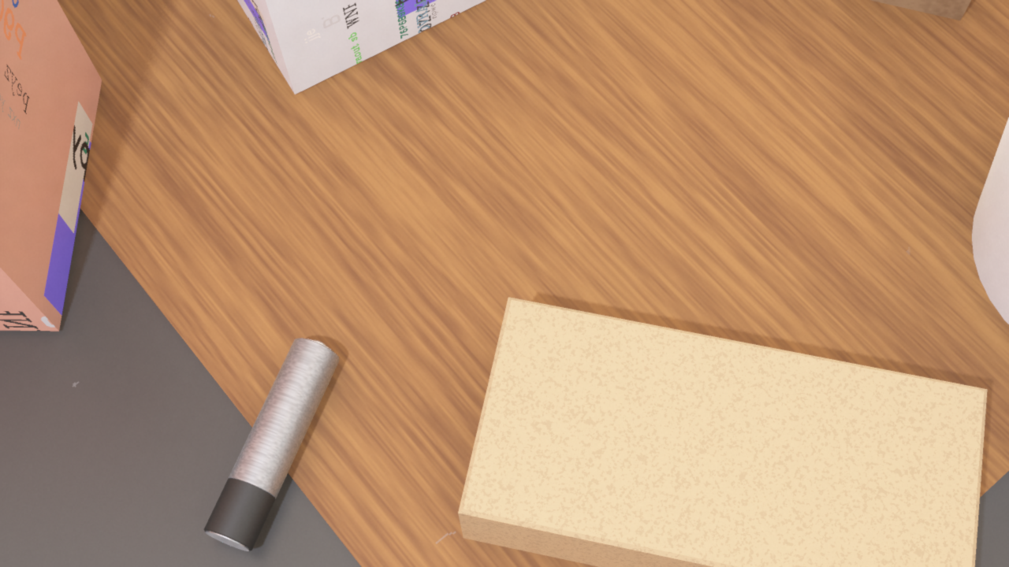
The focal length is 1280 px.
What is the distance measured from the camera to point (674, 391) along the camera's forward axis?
0.248 meters

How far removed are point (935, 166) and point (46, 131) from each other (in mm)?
197

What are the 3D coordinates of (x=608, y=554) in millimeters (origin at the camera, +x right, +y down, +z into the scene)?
(20, 52, 244)

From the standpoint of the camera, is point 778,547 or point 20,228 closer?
point 778,547

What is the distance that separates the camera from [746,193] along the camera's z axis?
0.954 ft

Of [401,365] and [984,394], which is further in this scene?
[401,365]

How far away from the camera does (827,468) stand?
0.241 meters

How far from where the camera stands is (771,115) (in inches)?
11.76

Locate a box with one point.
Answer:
[715, 452]

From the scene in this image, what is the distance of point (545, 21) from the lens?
31.0 centimetres

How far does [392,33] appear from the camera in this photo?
303 mm

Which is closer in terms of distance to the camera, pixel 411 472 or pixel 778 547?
pixel 778 547

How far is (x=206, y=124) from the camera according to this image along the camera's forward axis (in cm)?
30.0

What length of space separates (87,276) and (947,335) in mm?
190

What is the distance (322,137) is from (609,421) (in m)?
0.102

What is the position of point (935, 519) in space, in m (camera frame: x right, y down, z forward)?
(0.080, 0.044, 0.237)

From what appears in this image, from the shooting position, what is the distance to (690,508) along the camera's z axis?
238mm

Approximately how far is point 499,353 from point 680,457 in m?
0.041
